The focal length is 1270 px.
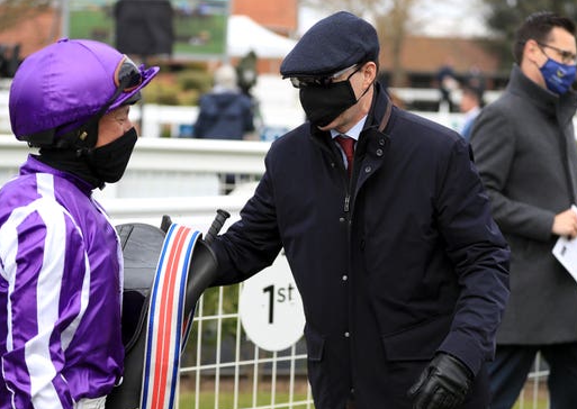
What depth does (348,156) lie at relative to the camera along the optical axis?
11.1 feet

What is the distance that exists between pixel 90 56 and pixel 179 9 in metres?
27.0

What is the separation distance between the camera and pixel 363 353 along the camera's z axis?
11.0 ft

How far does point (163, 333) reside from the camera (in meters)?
3.01

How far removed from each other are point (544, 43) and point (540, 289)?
967mm

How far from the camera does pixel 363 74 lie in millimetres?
3343

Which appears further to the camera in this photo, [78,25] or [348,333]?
[78,25]

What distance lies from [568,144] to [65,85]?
8.60ft

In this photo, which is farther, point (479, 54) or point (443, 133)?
point (479, 54)

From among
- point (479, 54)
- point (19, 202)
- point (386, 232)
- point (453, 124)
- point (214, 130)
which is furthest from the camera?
point (479, 54)

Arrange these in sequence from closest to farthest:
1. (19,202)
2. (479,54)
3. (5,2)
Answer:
1. (19,202)
2. (5,2)
3. (479,54)

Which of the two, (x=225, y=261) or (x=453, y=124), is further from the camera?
(x=453, y=124)

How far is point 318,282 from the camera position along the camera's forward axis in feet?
11.2

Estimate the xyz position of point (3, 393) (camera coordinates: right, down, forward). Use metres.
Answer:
(-0.63, 0.42, 2.80)

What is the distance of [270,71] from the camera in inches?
2181

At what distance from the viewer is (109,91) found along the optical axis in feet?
9.48

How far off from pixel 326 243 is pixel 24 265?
96 centimetres

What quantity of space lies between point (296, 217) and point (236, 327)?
2.85 feet

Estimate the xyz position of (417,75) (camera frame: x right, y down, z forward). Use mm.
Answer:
(6272, -6244, 61562)

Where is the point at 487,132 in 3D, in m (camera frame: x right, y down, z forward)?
(0.77, -0.28, 4.88)

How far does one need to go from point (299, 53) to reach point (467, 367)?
91cm

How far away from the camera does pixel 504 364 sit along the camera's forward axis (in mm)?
4832

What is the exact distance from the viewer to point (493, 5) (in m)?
58.6
